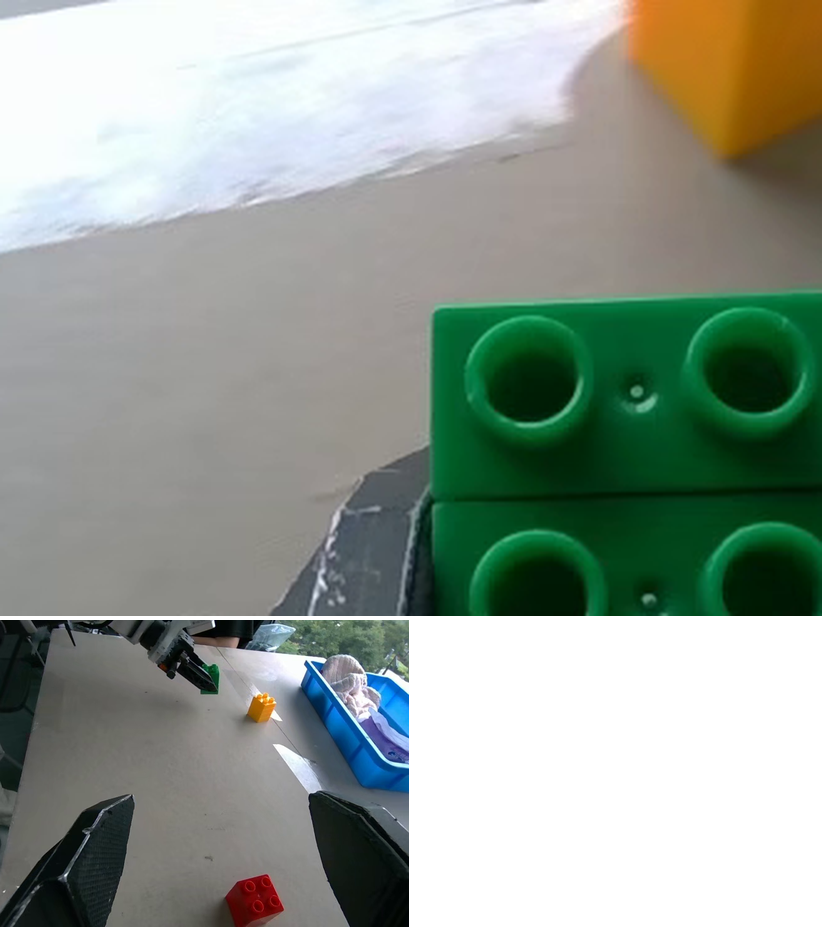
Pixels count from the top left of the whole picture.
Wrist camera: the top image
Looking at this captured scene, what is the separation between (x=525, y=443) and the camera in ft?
0.239

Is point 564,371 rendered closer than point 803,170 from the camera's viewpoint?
Yes

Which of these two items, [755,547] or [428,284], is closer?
[755,547]

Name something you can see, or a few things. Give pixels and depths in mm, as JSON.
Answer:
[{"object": "green cube", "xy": [644, 507], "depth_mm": 71}]

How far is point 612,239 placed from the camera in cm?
15.4

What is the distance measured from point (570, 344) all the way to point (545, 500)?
1.2 centimetres

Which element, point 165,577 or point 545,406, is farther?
point 165,577

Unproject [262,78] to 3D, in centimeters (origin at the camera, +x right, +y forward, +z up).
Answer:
(-2.6, 18.8, 4.1)

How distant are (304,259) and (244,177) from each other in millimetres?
22

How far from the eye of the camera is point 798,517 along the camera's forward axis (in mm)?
70

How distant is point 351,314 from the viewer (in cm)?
15.3

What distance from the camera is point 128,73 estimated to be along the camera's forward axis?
7.63 inches

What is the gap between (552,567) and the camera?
0.229 ft

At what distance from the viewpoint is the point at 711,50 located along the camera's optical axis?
6.09 inches

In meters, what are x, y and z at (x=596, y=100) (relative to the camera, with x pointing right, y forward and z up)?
(0.032, 0.172, 0.036)

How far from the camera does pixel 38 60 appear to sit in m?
0.199

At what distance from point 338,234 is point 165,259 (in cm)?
2.8
